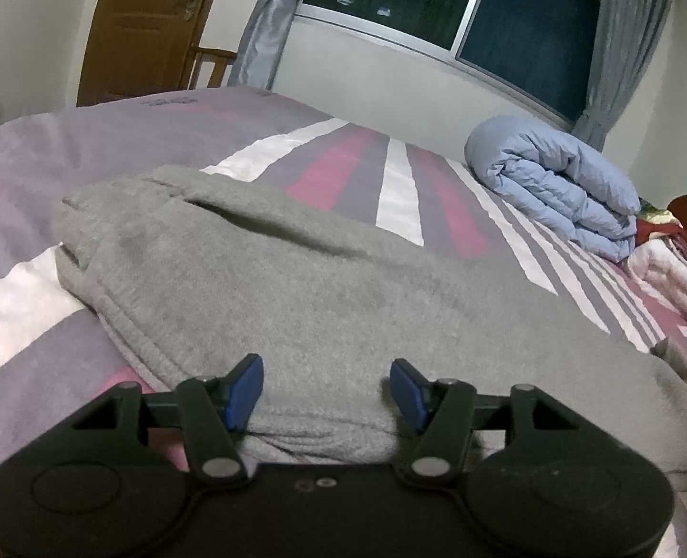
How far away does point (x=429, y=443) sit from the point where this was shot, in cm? 6.8 centimetres
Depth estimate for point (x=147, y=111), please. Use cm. 49.9 centimetres
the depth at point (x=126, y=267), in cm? 14.1 centimetres
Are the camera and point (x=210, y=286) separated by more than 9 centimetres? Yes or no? yes
